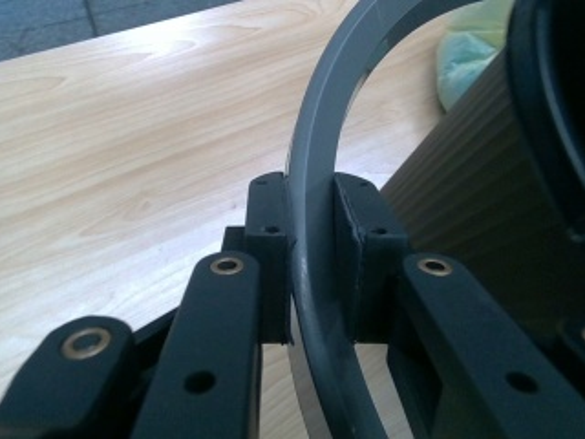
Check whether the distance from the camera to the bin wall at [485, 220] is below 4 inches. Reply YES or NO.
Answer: NO
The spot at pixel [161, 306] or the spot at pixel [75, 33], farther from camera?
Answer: the spot at pixel [75, 33]
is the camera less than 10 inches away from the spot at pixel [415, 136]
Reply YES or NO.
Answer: NO
